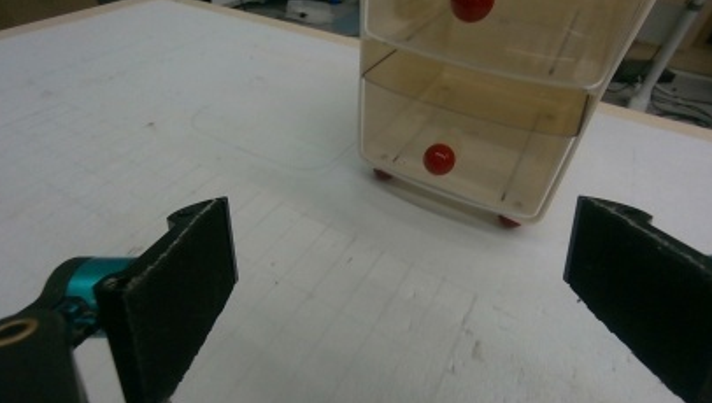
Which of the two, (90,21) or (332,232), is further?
(90,21)

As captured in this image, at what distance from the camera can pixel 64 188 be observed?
0.861ft

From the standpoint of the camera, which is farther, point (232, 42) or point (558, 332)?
point (232, 42)

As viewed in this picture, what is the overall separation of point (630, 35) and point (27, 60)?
54.3 centimetres

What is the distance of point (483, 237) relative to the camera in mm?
238

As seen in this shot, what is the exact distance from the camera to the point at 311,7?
2.536 m

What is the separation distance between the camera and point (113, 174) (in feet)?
0.899

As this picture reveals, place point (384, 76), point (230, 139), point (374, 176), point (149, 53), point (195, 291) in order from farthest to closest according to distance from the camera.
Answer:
point (149, 53), point (230, 139), point (374, 176), point (384, 76), point (195, 291)

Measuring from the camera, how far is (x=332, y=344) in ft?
0.605

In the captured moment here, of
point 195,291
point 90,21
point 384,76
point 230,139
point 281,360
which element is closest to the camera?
point 195,291

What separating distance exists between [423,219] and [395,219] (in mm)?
18

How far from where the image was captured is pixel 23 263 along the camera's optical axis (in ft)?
0.705

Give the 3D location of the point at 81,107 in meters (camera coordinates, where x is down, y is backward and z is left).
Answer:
(-0.085, -0.343, 0.248)

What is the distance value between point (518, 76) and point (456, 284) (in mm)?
112

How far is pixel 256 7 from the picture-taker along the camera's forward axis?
8.492 feet

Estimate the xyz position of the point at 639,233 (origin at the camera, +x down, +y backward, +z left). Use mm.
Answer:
(6, -75, -56)

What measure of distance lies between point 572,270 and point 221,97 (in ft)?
1.124

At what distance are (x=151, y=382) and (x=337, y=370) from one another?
0.405 feet

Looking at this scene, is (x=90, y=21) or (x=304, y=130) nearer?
(x=304, y=130)

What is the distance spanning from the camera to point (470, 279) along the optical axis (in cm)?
21.4

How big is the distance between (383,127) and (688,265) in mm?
188

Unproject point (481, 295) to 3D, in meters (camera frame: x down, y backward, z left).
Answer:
(0.051, -0.206, -0.068)

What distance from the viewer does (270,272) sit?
215mm
